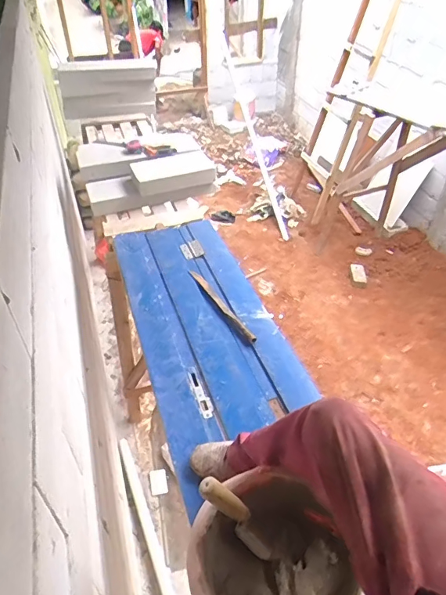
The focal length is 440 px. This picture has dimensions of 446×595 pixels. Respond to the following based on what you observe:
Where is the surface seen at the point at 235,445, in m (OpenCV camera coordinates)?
(0.029, 0.336, 1.000)

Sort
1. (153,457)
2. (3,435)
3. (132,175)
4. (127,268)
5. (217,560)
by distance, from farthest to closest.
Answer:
(153,457) → (132,175) → (127,268) → (217,560) → (3,435)

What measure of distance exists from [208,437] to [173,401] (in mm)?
142

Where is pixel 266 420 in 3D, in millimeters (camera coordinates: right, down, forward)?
(113, 321, 1156)

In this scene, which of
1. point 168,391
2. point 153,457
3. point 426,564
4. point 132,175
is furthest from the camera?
point 153,457

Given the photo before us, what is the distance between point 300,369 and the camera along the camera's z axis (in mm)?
1244

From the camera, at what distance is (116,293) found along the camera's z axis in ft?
6.935

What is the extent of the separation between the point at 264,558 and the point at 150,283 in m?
1.056

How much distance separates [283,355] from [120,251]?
84.8cm

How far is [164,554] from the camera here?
208.8 cm

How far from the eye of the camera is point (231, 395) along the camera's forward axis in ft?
4.001

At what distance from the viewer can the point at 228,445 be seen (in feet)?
3.442

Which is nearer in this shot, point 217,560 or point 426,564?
point 426,564

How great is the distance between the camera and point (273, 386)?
124.4 centimetres

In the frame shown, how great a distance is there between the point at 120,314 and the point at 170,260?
566mm

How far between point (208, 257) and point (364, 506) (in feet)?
4.395

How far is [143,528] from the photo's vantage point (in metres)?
2.207

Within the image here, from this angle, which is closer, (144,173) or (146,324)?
(146,324)

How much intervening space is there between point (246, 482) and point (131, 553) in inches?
62.83

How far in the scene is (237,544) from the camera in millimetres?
786

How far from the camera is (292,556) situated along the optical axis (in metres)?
0.795

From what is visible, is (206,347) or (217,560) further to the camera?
(206,347)

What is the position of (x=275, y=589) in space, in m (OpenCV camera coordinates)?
(0.091, 0.503, 0.757)
